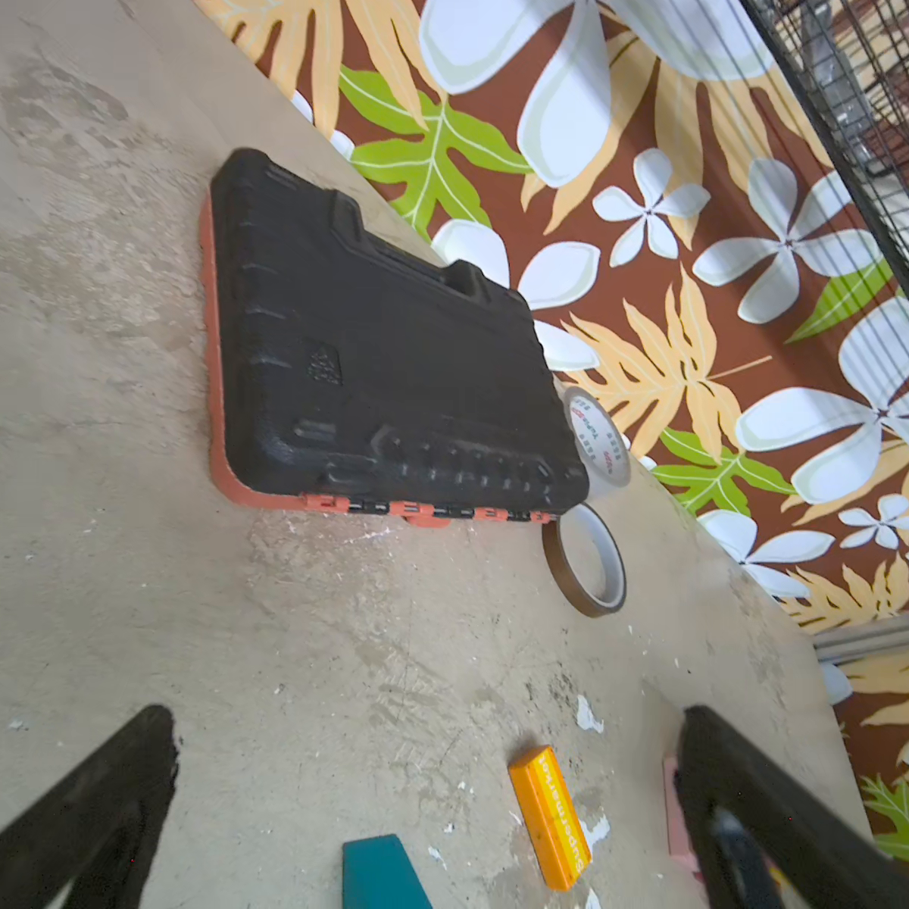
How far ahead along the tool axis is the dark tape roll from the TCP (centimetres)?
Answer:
26.4
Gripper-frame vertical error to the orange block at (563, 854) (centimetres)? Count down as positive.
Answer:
+21.6
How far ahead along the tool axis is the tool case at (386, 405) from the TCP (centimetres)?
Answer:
18.9
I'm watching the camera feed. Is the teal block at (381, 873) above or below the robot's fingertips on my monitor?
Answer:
Below
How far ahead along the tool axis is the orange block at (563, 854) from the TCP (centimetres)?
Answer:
9.2
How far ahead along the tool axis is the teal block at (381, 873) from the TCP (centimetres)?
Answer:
5.5
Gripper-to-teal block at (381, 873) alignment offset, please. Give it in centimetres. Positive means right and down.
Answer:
-1.8, +15.5
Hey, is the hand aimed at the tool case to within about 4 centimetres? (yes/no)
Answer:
Yes
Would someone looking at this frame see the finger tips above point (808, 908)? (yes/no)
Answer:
Yes
